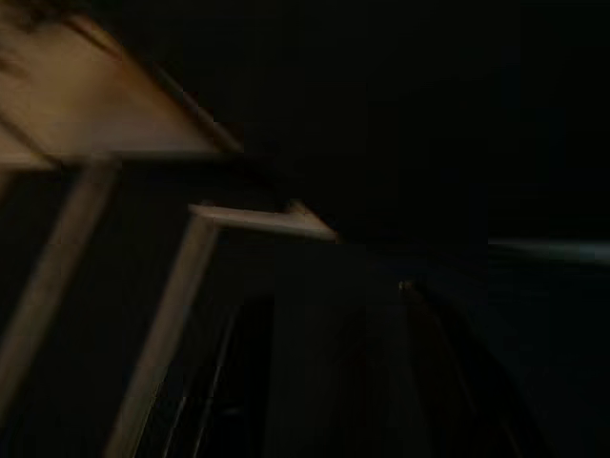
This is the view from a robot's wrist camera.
> Depth check: which is nearer the camera, the spot at (228,241) or the spot at (233,325)?
The spot at (233,325).
> At what distance from the camera does the spot at (219,234) appear? Roughly is fine.
102 centimeters.
> Tell me the distance from the camera to the spot at (434,317). Roughly is fine.
9 centimeters.
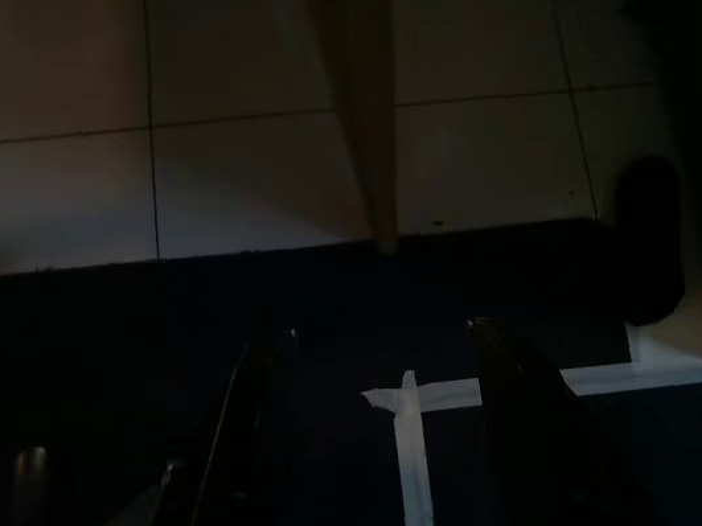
> At what distance from the camera does the spot at (123,341) appear? Roughly is fine.
59 centimeters.
> Tell me the distance from the camera to the spot at (386,78). Roughly is fine.
31 centimeters.
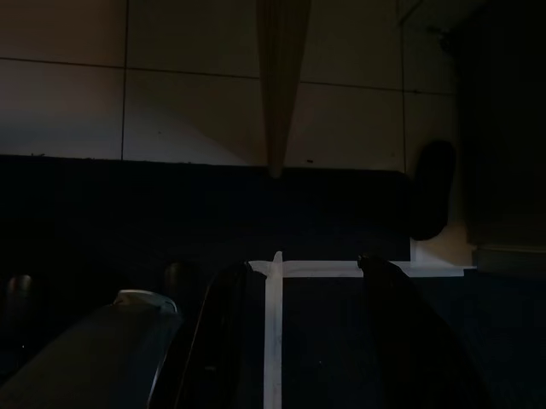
> At what distance from the camera does the spot at (201,97) appear? Roughly is fine.
61 centimeters.
> Tell me the distance from the camera to the spot at (219,204). Roughly is fine.
59 centimeters.
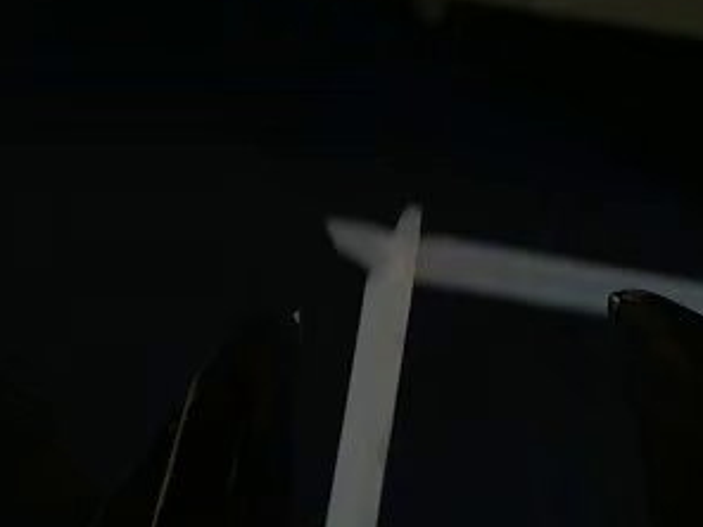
> At what distance from the camera does the spot at (388,430) appear? Roughly is fine.
58 centimeters.
> Tell me the distance from the camera to the spot at (540,326). Roughly is fine.
59 centimeters.
